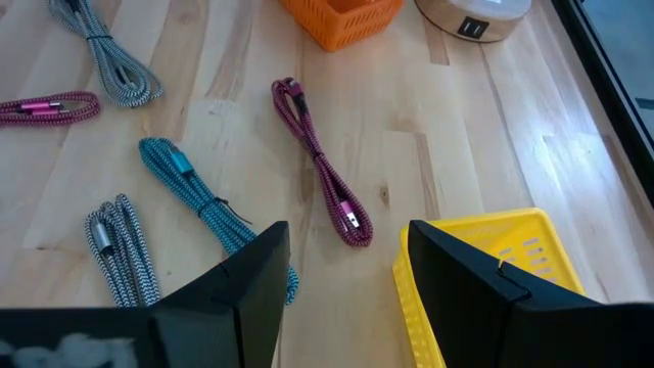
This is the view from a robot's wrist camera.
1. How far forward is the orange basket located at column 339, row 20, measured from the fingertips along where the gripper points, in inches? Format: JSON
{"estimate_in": 9.8}
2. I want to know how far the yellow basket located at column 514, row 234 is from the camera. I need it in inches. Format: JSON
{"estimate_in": 9.8}
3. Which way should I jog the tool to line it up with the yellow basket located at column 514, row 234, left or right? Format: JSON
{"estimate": "right"}
